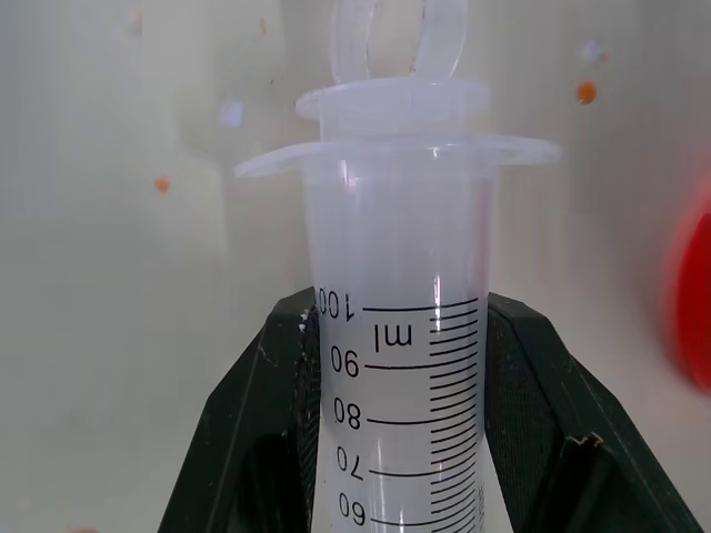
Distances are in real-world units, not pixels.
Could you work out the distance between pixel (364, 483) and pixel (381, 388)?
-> 2.1 cm
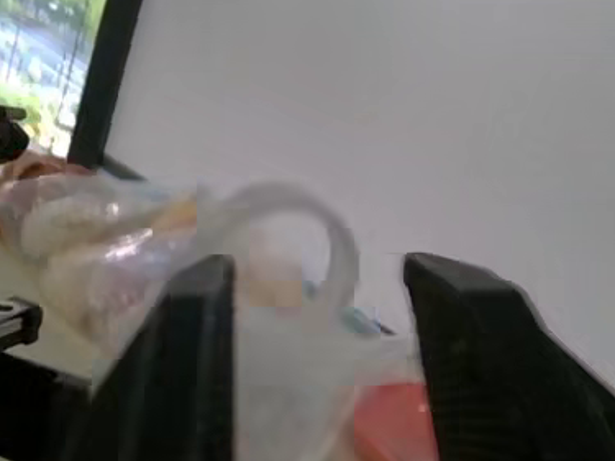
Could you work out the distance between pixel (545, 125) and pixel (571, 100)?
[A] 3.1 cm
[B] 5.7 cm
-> A
